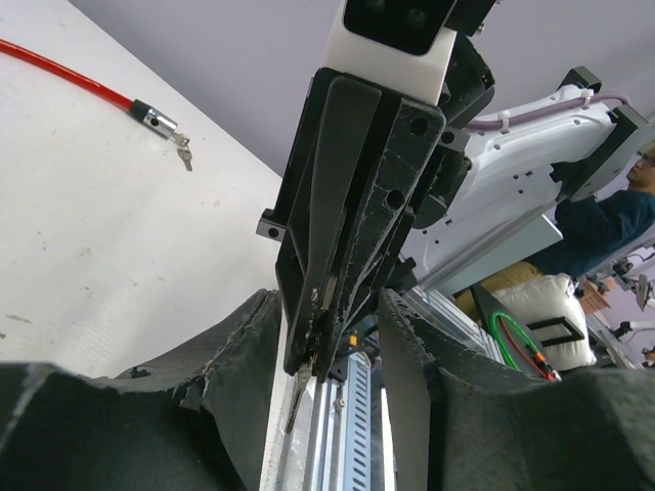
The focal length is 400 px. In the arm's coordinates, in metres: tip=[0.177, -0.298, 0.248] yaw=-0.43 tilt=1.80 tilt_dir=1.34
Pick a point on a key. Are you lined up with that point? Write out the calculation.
Key: at (303, 373)
Spot straight below the gripper: (311, 313)
Error right in the picture: about 0.010 m
Error up in the picture: about -0.013 m
Picture right, in the arm's axes = (cos(yaw), sin(yaw)) = (cos(-0.43), sin(-0.43)) = (0.909, -0.417)
Picture up, in the arm's axes = (-sin(yaw), cos(yaw)) = (0.417, 0.909)
Move = error right * picture right + error up * picture up = 0.010 * (0.909, -0.417) + (-0.013) * (0.417, 0.909) = (0.004, -0.016) m
Goal = tip + move = (0.177, -0.298) + (0.004, -0.016) = (0.181, -0.314) m
Distance to move = sqrt(0.004^2 + (-0.016)^2) = 0.016 m
Lined up (within 0.02 m)? 0.016 < 0.02, so yes
